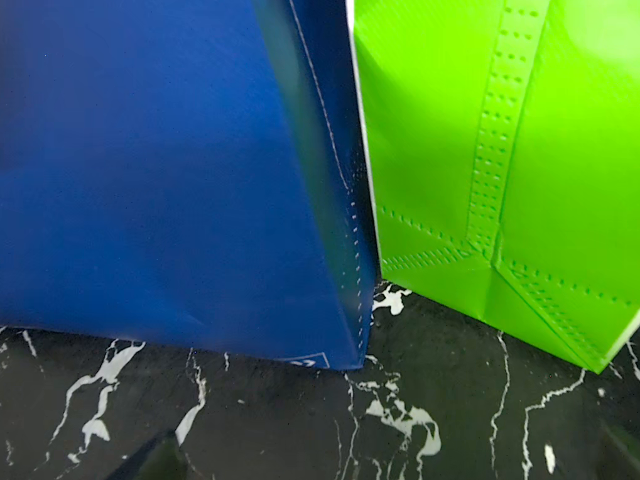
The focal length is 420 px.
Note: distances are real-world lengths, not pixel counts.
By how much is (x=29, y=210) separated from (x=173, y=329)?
6.3cm

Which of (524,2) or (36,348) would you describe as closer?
(524,2)

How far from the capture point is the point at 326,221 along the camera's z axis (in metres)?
0.114

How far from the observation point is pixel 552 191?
98 millimetres

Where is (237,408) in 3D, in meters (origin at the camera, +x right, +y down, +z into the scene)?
(-0.031, 0.063, 0.182)

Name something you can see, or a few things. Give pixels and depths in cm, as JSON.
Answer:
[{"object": "green bag", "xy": [554, 74], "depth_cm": 8.1}]

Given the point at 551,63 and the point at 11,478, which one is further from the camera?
the point at 11,478

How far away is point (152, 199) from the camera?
0.113 m

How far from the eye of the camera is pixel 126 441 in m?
0.185

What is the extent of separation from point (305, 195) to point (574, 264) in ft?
0.262

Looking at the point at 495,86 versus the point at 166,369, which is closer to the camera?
the point at 495,86

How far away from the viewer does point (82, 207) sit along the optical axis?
12.2cm

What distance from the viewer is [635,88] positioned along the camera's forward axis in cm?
7.4

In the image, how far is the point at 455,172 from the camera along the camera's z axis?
11.4 cm

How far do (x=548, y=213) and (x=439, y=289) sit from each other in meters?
0.069

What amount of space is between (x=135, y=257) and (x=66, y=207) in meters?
0.022

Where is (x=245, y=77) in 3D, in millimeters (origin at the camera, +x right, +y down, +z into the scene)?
(-13, -28, 80)

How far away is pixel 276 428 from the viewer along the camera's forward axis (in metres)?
0.174
